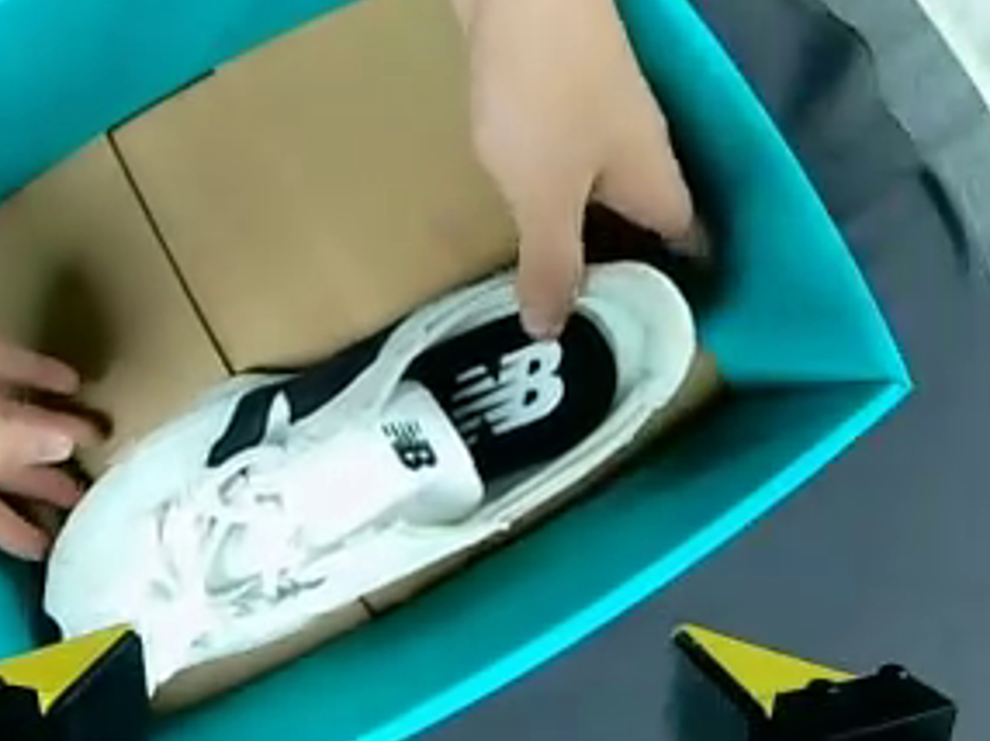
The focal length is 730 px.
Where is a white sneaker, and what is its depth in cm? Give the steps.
Position in the image: (306, 489)
Edges: (323, 365), (419, 568)
Size in pixels = √((419 - 323)² + (568 - 365)²) = 225 px
True size ≈ 8.5 cm
Distance = focal length × true size / size in pixels = 730 × 8.5 / 225 = 27.6 cm
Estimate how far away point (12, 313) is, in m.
0.338
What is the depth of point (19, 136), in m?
0.301
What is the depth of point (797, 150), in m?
0.364
